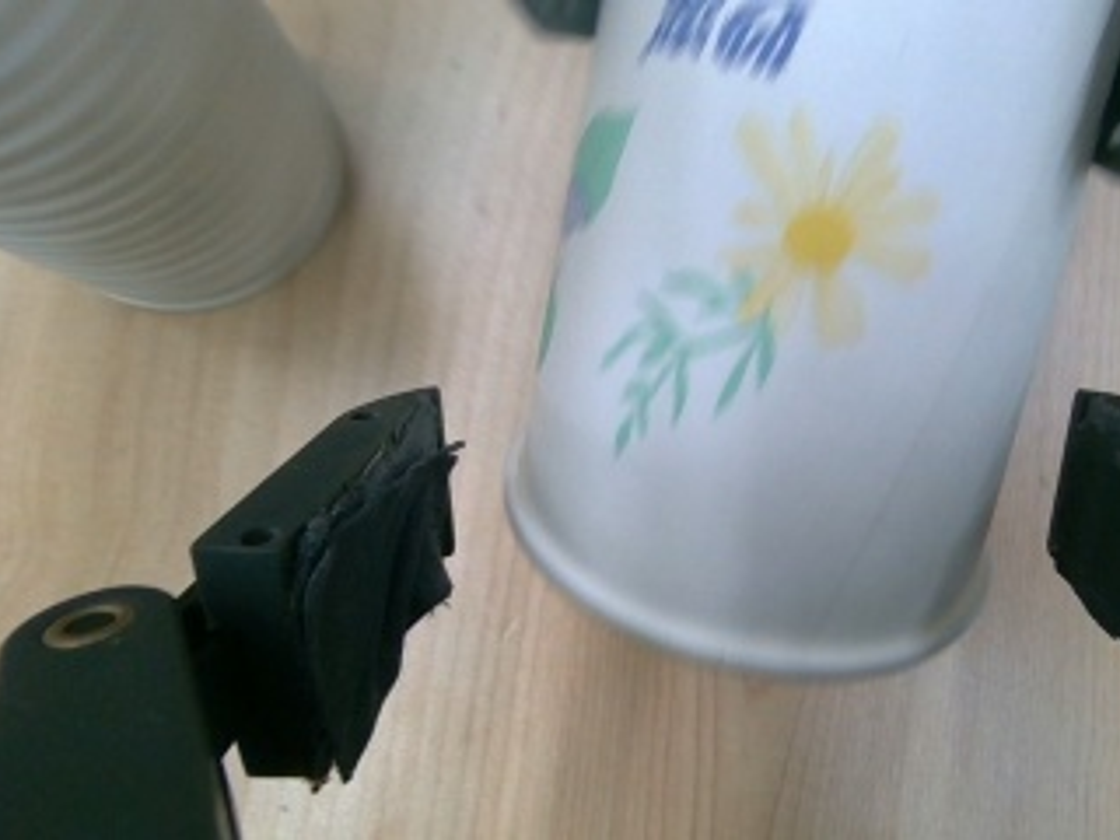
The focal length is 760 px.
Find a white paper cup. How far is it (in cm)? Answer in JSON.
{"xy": [831, 155], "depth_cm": 6.7}
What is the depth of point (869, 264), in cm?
6.9
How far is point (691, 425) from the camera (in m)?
0.07
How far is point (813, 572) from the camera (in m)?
0.08
